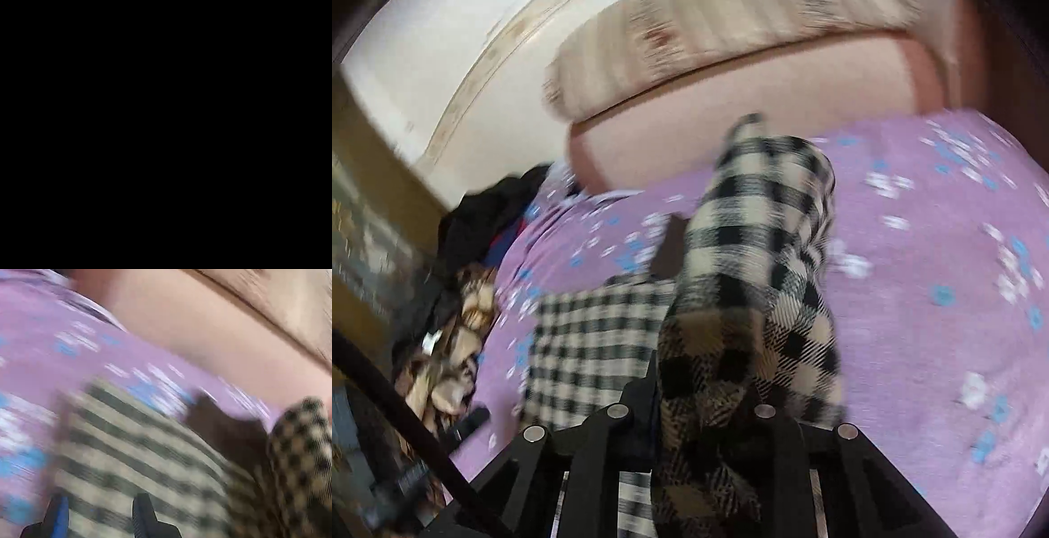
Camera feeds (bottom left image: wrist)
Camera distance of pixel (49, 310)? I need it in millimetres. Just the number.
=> 423
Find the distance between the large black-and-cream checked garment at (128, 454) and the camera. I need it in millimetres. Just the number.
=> 240
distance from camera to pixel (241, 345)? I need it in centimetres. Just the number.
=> 59.3
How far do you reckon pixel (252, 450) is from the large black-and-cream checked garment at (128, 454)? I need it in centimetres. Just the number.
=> 23.8
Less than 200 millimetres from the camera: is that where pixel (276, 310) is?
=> no
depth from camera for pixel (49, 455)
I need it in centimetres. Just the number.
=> 24.5
